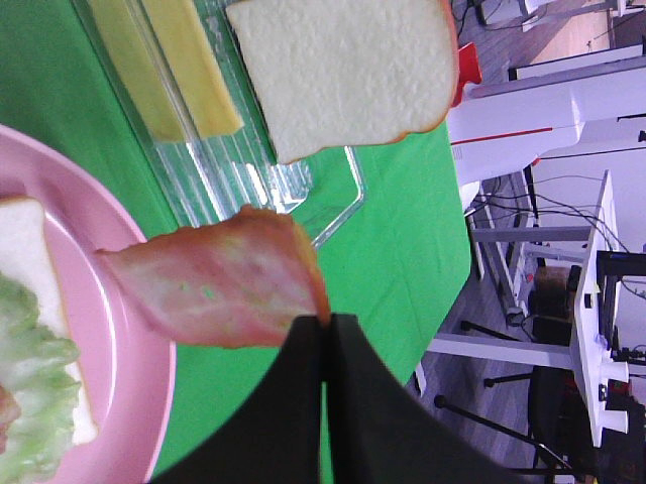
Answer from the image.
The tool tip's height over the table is 6.3 inches.
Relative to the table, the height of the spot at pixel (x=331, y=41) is 2.7 inches.
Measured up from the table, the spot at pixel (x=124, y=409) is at 0.7 inches.
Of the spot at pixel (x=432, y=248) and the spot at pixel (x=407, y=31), the spot at pixel (x=432, y=248) is lower.
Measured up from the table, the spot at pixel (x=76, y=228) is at 0.7 inches.
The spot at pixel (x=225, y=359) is 0.0 inches above the table.
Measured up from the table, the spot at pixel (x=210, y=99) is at 2.7 inches.
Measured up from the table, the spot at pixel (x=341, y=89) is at 2.6 inches.
